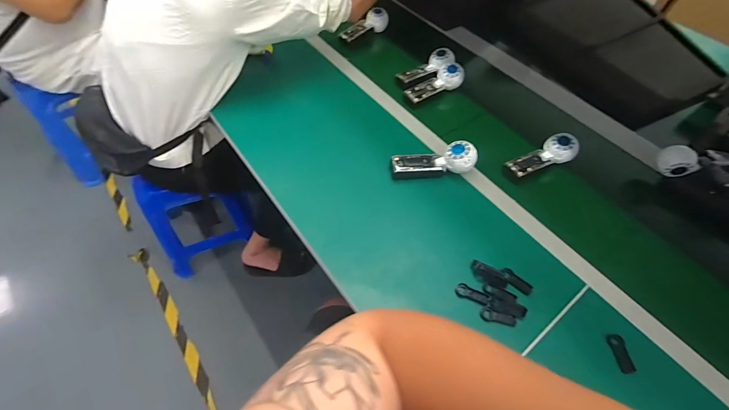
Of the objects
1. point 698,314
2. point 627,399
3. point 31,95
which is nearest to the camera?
point 627,399

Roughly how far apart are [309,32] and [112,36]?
0.404m

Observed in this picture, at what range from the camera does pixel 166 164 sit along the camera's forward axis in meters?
0.811

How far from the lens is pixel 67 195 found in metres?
2.022

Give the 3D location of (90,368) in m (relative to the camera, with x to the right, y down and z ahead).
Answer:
(-0.873, 0.520, 1.035)

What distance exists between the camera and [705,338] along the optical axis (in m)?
0.688

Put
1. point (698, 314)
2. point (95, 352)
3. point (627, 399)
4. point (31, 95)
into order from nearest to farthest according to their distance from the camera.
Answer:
1. point (627, 399)
2. point (698, 314)
3. point (95, 352)
4. point (31, 95)

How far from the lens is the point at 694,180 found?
695mm

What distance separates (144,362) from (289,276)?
563mm

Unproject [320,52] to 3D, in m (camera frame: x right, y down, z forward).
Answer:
(-0.121, -0.414, 0.900)

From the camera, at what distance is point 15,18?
99.8 centimetres

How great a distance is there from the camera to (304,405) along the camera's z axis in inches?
8.70

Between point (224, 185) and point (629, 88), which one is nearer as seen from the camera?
point (629, 88)

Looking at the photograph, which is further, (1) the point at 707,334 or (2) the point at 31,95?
(2) the point at 31,95

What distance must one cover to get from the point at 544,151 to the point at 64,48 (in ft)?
4.963

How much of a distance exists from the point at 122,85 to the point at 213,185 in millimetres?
471

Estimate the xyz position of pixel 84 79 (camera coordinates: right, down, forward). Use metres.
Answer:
(-1.008, -0.449, 1.172)

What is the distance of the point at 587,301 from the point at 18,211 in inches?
107.70

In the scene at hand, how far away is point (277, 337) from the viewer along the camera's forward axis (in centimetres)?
118.1

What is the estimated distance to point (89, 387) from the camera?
1.017 m

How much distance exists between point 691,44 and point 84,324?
214.1 cm

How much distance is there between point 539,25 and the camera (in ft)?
3.592

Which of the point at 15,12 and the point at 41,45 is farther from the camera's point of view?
the point at 41,45
